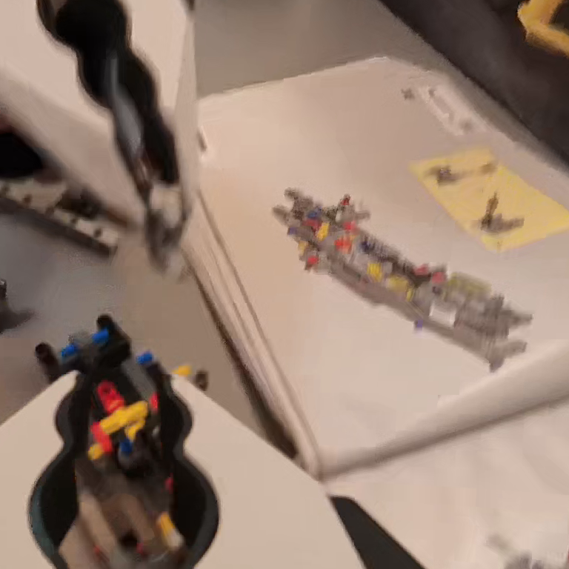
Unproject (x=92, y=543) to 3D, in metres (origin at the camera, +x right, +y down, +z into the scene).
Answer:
(-0.077, 0.105, 0.218)

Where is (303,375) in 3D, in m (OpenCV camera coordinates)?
(0.006, 0.043, 0.280)

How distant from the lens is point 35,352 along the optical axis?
0.907 ft

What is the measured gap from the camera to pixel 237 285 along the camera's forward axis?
12.57 inches

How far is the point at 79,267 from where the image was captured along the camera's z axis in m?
0.318

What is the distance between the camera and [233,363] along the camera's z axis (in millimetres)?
294

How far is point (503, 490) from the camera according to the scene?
26.8 centimetres

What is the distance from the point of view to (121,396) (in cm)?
26.0

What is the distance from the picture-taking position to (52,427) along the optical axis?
101 millimetres

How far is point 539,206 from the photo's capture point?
1.217 ft

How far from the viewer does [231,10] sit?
0.502 m
